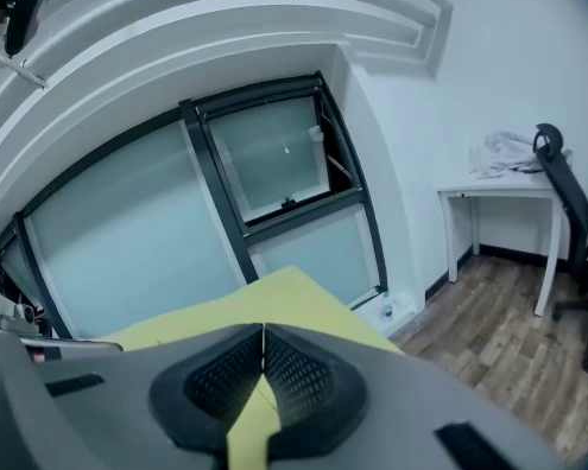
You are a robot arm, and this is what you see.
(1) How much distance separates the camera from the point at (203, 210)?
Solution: Looks like 871 millimeters.
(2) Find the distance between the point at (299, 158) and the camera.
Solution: Depth: 1196 millimeters.
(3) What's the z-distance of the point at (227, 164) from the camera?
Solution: Looks like 1023 millimeters.
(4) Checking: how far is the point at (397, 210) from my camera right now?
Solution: It's roughly 939 millimeters from the lens.
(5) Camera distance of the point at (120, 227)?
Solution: Depth: 698 millimeters.
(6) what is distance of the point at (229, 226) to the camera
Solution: Roughly 860 millimeters from the viewpoint.
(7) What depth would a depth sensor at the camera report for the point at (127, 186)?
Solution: Looks like 696 millimeters.
